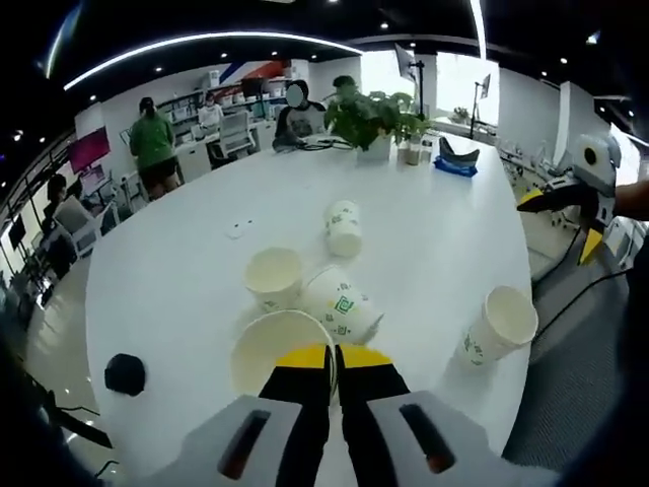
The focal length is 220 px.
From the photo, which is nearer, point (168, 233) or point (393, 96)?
point (168, 233)

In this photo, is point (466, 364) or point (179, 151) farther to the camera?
point (179, 151)

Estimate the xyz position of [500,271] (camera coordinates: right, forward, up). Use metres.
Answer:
(0.317, 0.302, -0.052)

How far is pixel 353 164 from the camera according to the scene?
0.749 meters

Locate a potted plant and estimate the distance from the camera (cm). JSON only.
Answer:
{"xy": [370, 121], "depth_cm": 64.3}

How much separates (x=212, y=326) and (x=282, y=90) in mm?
6227

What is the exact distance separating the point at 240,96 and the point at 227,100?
36.5 centimetres

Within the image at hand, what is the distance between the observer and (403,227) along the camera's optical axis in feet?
1.378

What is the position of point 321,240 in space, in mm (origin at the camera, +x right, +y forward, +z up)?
(-14, 400, 5)

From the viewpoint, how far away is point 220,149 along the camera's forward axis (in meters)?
2.402

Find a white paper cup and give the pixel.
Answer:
(271, 349)

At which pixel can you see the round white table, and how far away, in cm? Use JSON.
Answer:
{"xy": [162, 294], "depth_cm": 30.1}

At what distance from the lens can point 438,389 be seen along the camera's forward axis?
0.178 meters

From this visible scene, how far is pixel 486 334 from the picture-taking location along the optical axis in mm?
150

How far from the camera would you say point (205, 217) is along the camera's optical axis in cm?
51.3

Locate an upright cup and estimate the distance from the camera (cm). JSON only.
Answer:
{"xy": [275, 276], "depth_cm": 22.5}

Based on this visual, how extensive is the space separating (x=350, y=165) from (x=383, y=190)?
23.7 centimetres

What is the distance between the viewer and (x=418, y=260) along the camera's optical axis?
345 mm

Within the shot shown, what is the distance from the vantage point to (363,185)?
0.593m

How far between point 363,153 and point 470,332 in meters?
0.754

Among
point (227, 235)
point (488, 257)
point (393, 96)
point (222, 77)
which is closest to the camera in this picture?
point (488, 257)
